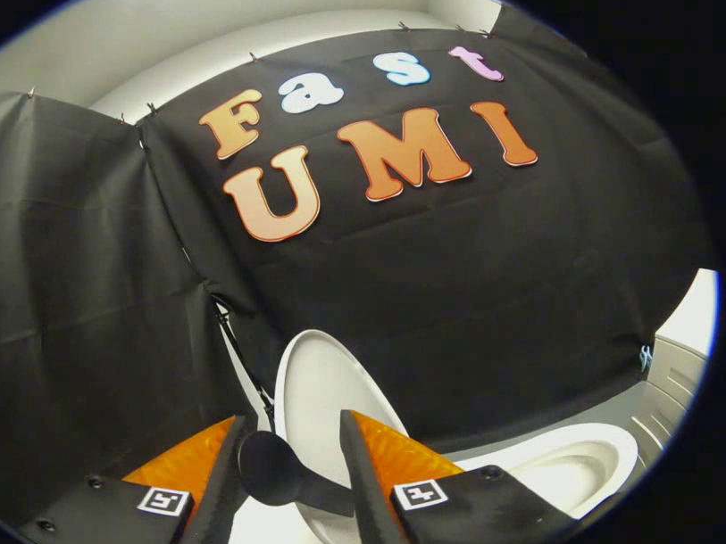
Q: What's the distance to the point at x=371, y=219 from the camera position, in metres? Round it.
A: 0.95 metres
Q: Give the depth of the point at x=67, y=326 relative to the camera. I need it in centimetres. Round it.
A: 40 centimetres
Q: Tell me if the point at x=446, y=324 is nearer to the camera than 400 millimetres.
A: No
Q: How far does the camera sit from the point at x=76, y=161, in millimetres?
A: 534 millimetres
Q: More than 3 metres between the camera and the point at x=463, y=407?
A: No
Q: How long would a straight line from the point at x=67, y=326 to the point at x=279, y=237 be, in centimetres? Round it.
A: 74 centimetres
